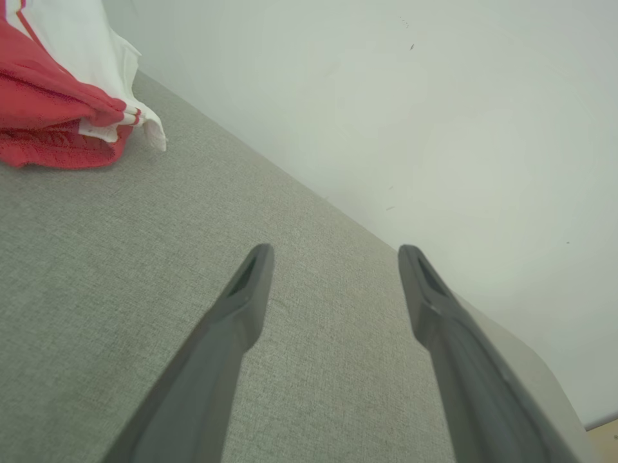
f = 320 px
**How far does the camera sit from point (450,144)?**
About 57 cm.

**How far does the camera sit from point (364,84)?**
About 53 cm.

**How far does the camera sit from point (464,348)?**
About 7 cm.

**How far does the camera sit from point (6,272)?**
About 16 cm.

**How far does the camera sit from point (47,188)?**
About 20 cm.

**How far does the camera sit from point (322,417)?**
About 21 cm.

